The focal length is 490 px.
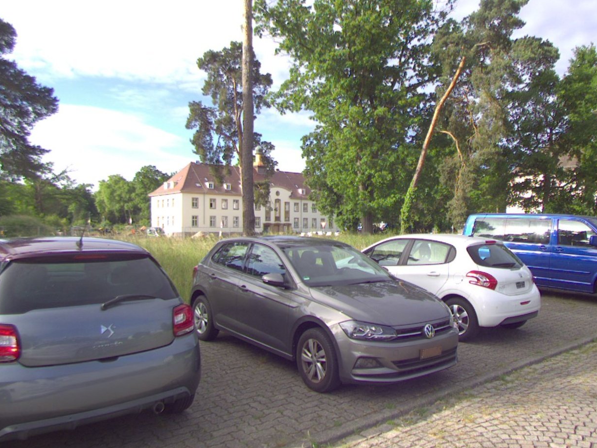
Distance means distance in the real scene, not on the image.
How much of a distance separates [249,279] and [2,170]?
4187 centimetres

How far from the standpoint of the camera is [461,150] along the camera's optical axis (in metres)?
38.8

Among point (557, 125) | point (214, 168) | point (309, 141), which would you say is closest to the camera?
point (557, 125)

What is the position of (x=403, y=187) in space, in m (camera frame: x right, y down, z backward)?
(10.59, -3.54, -48.24)

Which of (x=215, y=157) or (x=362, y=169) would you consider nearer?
(x=362, y=169)

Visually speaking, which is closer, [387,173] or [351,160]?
[387,173]

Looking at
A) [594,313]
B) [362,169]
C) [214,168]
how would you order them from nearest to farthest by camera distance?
[594,313]
[362,169]
[214,168]

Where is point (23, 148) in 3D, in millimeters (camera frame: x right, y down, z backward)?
(-22856, -6091, -41670)

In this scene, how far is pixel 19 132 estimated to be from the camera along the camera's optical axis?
42.4m

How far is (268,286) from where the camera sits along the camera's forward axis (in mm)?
5573

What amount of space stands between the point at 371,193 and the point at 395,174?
2.74 metres

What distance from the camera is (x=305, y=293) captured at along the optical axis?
5053mm

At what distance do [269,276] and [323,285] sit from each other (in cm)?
62

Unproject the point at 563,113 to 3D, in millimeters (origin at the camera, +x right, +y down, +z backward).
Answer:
(27152, -10895, -48626)

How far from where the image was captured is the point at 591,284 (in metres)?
10.2

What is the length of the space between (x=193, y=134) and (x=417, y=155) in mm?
24011

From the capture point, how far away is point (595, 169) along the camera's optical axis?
44.8 meters

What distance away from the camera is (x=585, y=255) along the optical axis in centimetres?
1031

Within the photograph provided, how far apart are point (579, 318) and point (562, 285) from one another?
2.48 meters

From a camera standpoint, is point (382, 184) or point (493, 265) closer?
point (493, 265)

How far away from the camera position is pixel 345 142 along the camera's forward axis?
43542mm

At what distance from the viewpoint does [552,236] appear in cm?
1086

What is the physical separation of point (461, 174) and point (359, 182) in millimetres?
8656
